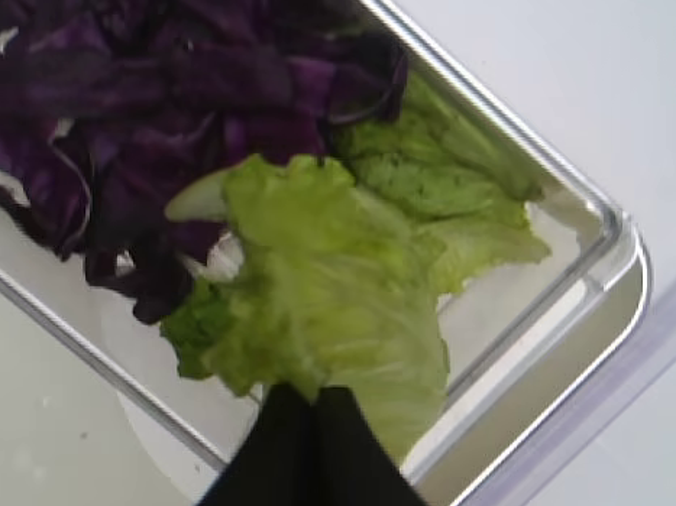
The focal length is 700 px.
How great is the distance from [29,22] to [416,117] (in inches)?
4.75

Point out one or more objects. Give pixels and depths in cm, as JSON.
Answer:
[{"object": "purple cabbage", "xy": [135, 94], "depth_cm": 21.0}]

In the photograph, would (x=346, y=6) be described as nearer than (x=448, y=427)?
Yes

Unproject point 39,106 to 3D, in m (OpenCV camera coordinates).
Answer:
(-0.088, -0.043, 0.206)

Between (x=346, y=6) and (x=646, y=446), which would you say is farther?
(x=646, y=446)

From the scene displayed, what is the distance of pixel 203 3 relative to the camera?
0.674 ft

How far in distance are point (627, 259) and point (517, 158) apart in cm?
4.3

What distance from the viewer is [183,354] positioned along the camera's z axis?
0.227 m

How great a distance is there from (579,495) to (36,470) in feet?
0.656

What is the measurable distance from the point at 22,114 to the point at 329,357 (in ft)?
0.468

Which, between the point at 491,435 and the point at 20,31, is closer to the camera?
the point at 20,31

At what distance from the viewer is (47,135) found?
21.3cm

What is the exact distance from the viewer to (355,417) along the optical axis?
0.103 meters

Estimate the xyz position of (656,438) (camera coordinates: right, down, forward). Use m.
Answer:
(0.116, 0.068, 0.265)

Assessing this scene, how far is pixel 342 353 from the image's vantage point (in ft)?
0.377

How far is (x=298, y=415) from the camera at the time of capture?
103 mm

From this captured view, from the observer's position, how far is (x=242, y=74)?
0.204 m

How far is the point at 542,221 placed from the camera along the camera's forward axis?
241mm
